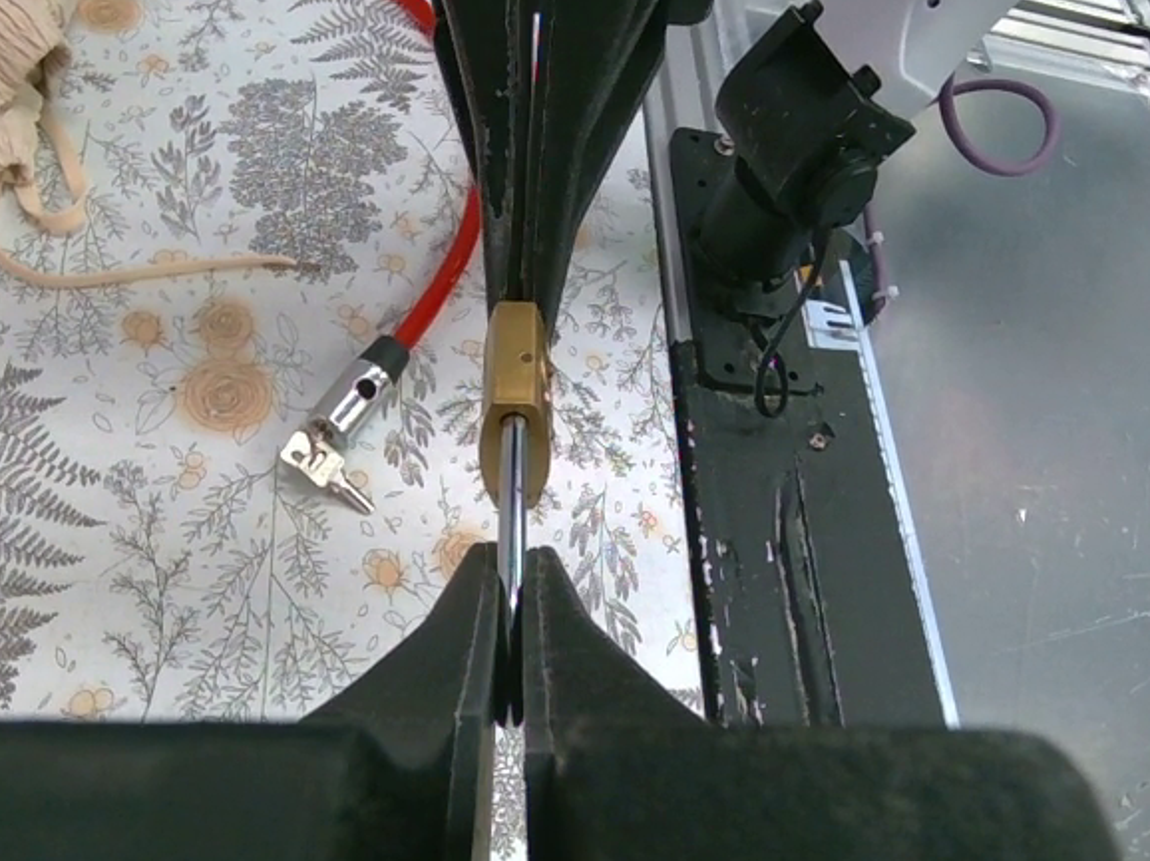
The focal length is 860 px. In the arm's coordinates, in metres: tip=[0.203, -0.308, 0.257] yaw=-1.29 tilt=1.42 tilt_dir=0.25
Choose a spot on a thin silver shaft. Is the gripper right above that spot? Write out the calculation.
Thin silver shaft: pixel (514, 432)
Spot straight below the gripper: (515, 559)
Offset right in the picture ≈ -0.003 m
Offset up in the picture ≈ 0.015 m
Picture right, in the arm's axes = (cos(yaw), sin(yaw)) = (cos(-1.29), sin(-1.29)) = (0.277, -0.961)
Picture up, in the arm's axes = (-sin(yaw), cos(yaw)) = (0.961, 0.277)
Move = offset right × picture right + offset up × picture up = -0.003 × (0.277, -0.961) + 0.015 × (0.961, 0.277) = (0.014, 0.007) m
New position = tip + move = (0.203, -0.308) + (0.014, 0.007) = (0.217, -0.301) m
Length of the move = √(0.014² + 0.007²) = 0.016 m
Lined up (within 0.02 m)? 0.016 < 0.02, so yes
